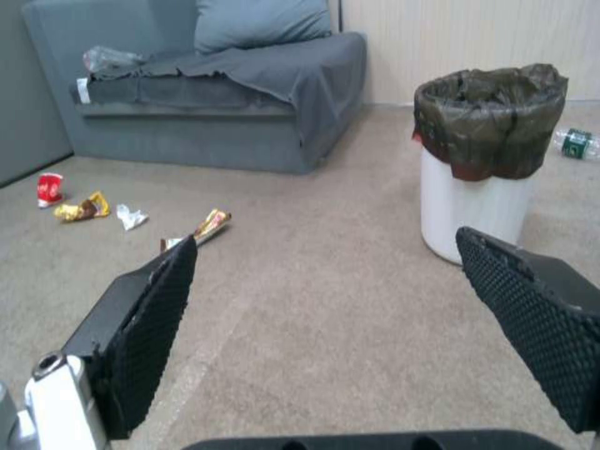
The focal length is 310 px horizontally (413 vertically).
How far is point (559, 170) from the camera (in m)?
0.871
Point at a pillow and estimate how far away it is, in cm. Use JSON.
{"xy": [242, 24], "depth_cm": 142.0}
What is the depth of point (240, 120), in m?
1.119
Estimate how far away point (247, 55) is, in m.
1.208
